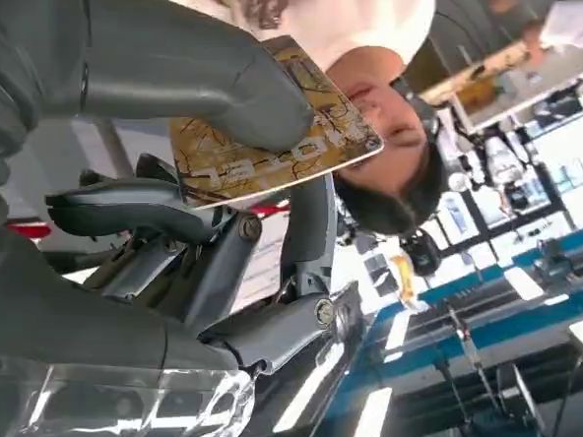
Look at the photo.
What distance separates the spot at (374, 164) from the spot at (485, 93), in centimeters?
230
Please tell me the depth of the spot at (408, 168) as seen from the camera. Answer in centimeters.
59
does the camera sit more than 30 cm from the spot at (369, 175)
Reply YES or NO.
YES
What is the depth value of the spot at (77, 162), in centimeters?
135
Which is closer to the camera if you compare the spot at (411, 151) and the spot at (337, 346)?
spot at (411, 151)
